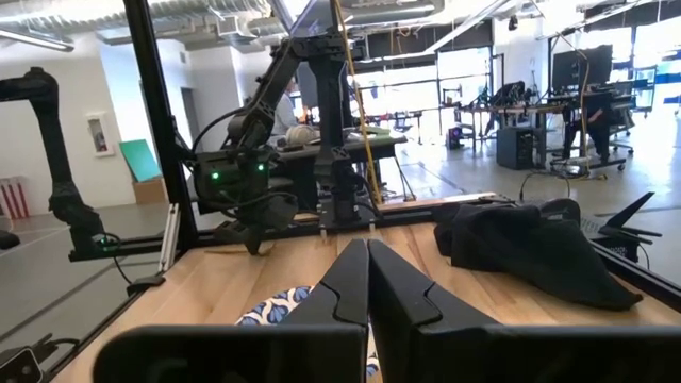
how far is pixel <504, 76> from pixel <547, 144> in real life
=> roughly 47.1 in
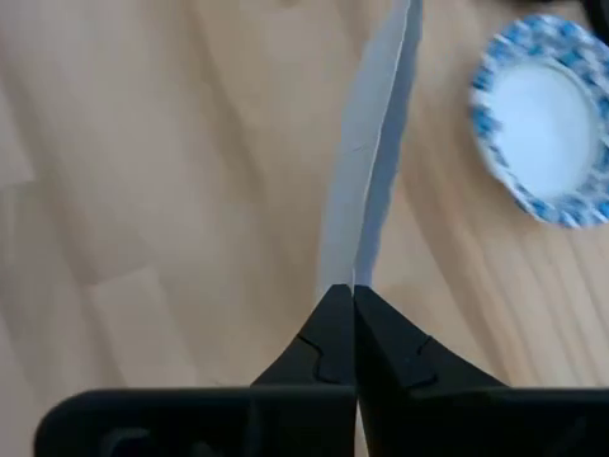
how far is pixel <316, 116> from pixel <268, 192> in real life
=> roughly 2.9 in
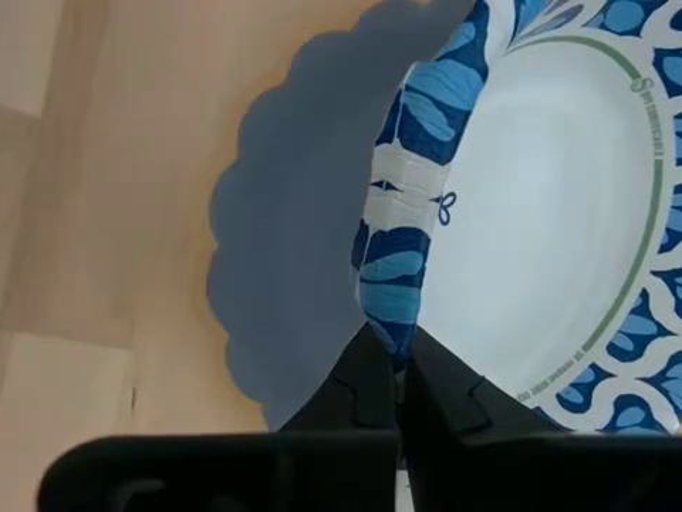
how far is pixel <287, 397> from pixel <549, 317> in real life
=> roughly 4.6 in
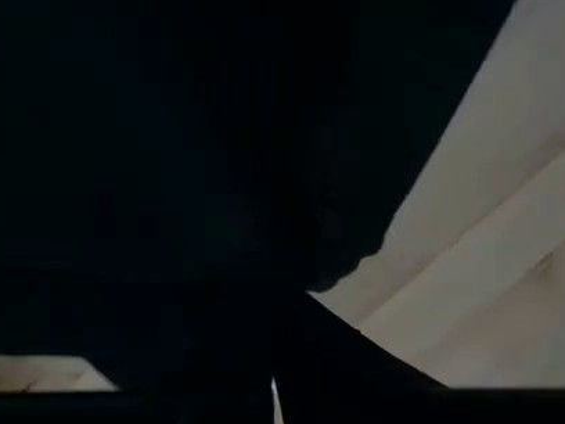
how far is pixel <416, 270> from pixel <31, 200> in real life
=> roughly 7.2 in
